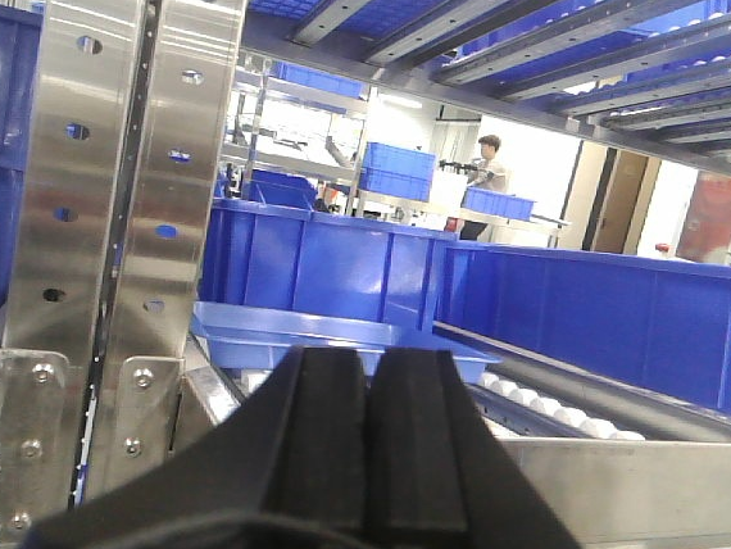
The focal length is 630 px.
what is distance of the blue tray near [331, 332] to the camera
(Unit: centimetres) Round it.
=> Estimated at 83 centimetres.
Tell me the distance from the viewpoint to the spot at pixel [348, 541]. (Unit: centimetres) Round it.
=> Roughly 7 centimetres from the viewpoint.
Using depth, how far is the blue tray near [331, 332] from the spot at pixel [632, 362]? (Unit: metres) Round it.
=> Around 0.37 metres.
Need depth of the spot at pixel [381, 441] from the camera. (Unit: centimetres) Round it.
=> Approximately 9 centimetres.
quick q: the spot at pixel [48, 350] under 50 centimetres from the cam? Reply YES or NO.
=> YES
